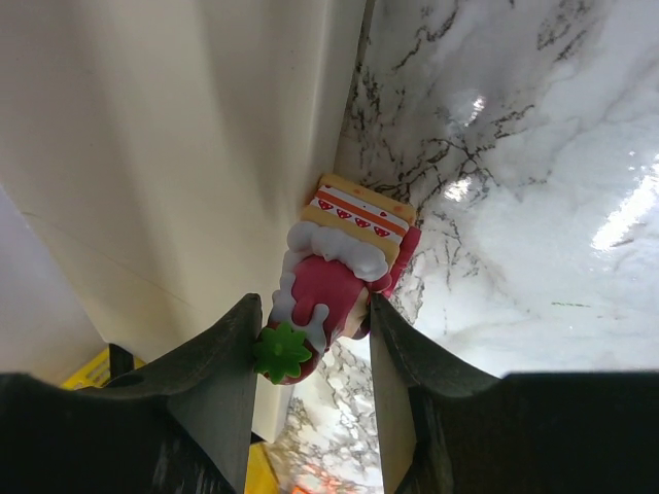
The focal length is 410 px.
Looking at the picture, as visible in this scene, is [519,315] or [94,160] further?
[94,160]

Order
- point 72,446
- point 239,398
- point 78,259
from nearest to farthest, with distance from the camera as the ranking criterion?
point 72,446
point 239,398
point 78,259

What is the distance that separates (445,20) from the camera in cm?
11.4

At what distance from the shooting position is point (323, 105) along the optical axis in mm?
129

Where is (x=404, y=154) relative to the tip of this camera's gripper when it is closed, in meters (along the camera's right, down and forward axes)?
(0.033, -0.055, 0.002)

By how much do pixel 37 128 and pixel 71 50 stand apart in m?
0.080

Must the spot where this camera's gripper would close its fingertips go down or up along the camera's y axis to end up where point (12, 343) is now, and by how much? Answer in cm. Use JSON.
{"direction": "down", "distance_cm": 9.1}

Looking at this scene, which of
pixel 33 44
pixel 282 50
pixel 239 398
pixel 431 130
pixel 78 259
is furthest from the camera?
pixel 78 259

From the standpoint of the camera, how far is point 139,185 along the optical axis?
20.5 cm

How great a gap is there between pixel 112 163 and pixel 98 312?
27.7 centimetres

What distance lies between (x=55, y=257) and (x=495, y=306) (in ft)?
1.213

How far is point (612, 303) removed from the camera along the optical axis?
0.501ft

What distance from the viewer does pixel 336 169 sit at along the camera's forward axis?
17.1 cm

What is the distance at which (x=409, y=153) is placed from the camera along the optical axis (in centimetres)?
15.0

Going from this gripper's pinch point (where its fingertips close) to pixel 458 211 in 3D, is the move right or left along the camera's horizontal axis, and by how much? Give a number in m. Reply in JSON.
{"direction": "right", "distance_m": 0.055}

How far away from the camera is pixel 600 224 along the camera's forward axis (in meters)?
0.134

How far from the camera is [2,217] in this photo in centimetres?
39.6

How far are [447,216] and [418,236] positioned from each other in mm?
21

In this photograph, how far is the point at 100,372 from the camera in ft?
1.825

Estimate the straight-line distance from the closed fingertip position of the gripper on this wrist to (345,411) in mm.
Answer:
243

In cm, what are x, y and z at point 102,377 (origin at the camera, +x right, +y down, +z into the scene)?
(-31.6, 17.6, 55.1)

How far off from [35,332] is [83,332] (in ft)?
0.223

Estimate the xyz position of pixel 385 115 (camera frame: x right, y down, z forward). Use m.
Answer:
(0.019, -0.047, 0.143)

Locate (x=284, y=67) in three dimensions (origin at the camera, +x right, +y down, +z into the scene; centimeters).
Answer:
(-1.4, -5.4, 12.0)

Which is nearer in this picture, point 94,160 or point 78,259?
point 94,160

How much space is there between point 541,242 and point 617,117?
0.168ft

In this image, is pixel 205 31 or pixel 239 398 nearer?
pixel 239 398
